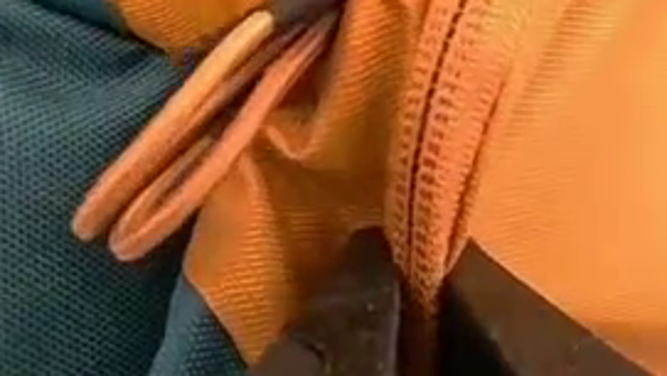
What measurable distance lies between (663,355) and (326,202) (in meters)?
0.071

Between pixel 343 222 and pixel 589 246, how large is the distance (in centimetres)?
4.6

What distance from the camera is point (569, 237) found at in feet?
0.413

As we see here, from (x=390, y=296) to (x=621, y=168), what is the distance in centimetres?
5.9

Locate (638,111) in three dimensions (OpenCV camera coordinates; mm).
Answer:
(48, -12, 125)

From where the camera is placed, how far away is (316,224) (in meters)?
0.103

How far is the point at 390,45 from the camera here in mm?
95

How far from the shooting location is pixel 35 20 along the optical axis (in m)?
0.120

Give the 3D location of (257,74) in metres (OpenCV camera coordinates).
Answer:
(-0.010, -0.014, 0.100)

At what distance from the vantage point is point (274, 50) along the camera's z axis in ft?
0.327

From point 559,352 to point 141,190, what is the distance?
2.16 inches

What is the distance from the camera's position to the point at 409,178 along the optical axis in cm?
9.0

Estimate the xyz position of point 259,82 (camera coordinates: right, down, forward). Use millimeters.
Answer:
(-9, -13, 100)

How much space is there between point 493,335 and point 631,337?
0.223 ft

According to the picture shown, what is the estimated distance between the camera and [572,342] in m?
0.074

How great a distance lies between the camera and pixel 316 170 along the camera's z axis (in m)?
0.100

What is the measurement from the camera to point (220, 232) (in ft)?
0.336

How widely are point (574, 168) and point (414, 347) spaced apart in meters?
0.046
